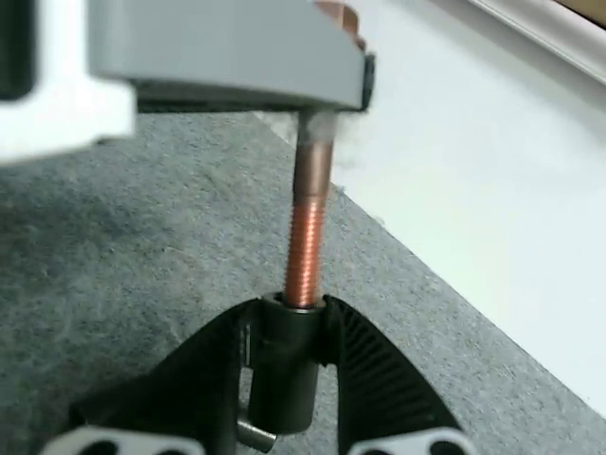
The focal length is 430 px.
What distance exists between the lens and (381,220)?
0.498 m

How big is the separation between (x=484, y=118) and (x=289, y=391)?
377 millimetres

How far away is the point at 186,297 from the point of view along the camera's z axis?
27.1 cm

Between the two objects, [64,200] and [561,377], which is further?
[561,377]

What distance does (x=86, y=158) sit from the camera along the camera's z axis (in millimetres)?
326

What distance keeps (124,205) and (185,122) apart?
171 mm

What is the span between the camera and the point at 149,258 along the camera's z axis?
28.0cm

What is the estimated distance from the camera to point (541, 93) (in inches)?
15.27

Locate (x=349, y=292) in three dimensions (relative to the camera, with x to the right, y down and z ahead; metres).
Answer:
(0.030, 0.055, 0.364)

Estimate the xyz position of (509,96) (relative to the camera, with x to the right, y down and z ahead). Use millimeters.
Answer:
(183, -123, 402)

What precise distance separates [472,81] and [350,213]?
18.1 cm

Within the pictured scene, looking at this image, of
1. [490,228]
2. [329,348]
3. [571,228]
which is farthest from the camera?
[490,228]

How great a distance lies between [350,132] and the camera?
1.632 ft

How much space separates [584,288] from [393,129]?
24.4cm

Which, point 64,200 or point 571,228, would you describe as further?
point 571,228

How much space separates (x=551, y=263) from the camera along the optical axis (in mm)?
413

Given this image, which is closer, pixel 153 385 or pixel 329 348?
pixel 153 385

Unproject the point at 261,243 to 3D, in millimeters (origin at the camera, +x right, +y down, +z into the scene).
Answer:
(-44, 13, 355)

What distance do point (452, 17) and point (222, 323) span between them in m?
0.411

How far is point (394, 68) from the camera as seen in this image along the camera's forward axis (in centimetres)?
45.5

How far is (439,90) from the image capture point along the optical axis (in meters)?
0.435

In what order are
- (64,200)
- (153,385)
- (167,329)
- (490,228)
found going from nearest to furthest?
(153,385) < (167,329) < (64,200) < (490,228)

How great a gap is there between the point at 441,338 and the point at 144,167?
0.295 m
